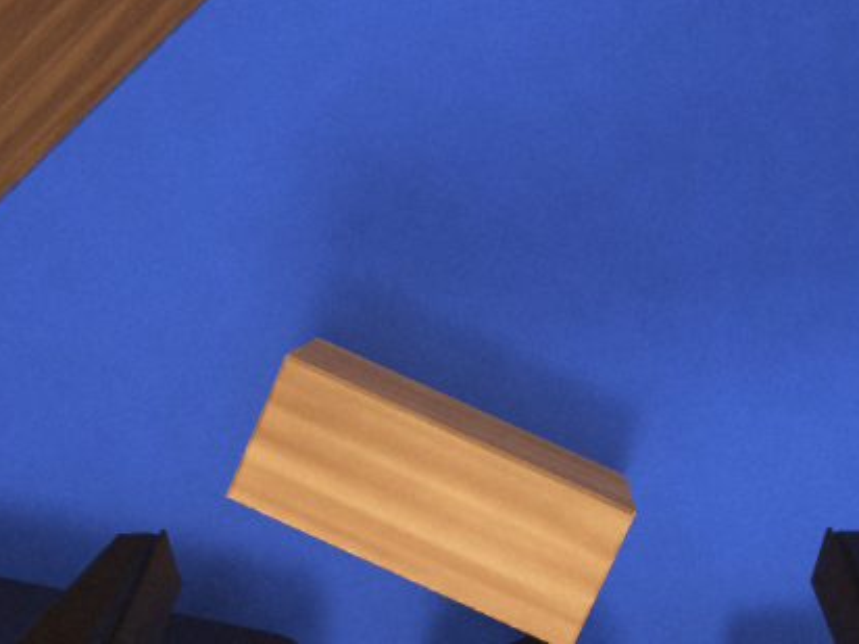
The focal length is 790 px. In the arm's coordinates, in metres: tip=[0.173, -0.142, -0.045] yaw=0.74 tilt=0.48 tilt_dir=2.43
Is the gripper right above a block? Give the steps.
Block: pixel (434, 490)
Spot straight below the gripper: (511, 472)
Offset right in the image ≈ -0.017 m
Offset up in the image ≈ -0.004 m
Image right, in the arm's axes = (cos(yaw), sin(yaw)) = (cos(0.74), sin(0.74)) = (0.738, 0.674)
Image up, in the arm's axes = (-sin(yaw), cos(yaw)) = (-0.674, 0.738)
Move = offset right × image right + offset up × image up = -0.017 × (0.738, 0.674) + (-0.004) × (-0.674, 0.738) = (-0.010, -0.014) m
New position = tip + move = (0.173, -0.142) + (-0.010, -0.014) = (0.163, -0.156) m
Length of the move = √((-0.010)² + (-0.014)²) = 0.017 m
Lined up (within 0.02 m)? 0.017 < 0.02, so yes
